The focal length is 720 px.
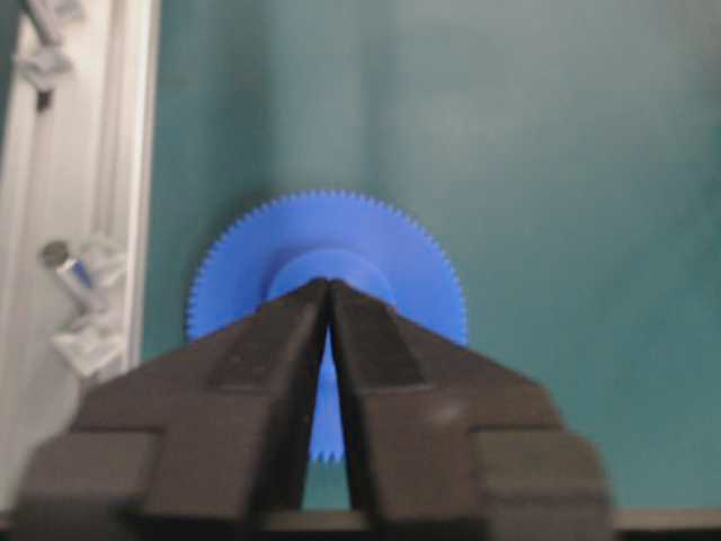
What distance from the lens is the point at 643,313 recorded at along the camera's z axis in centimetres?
33.6

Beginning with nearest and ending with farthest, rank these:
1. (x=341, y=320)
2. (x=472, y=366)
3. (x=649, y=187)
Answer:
1. (x=472, y=366)
2. (x=341, y=320)
3. (x=649, y=187)

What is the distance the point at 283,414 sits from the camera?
99 mm

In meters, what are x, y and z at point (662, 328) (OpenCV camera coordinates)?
(0.148, 0.030, 0.335)

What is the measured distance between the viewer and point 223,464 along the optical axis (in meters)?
0.087

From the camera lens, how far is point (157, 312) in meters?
0.315

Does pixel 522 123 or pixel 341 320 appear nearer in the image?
pixel 341 320

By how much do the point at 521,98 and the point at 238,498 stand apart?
0.322 m

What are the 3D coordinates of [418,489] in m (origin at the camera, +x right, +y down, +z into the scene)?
(0.008, 0.027, 0.085)

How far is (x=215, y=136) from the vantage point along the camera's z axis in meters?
0.343

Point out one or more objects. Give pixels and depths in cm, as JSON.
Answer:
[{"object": "rail", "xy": [67, 225], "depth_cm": 29.4}]

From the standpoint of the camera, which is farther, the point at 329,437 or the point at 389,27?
the point at 389,27

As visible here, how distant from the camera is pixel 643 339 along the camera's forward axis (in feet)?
1.092

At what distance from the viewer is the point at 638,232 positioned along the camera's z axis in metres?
0.348

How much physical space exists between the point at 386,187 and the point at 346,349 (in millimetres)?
233

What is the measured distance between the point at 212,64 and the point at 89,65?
0.207 feet

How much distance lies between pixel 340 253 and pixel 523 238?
0.297ft

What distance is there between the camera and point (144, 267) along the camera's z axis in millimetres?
321
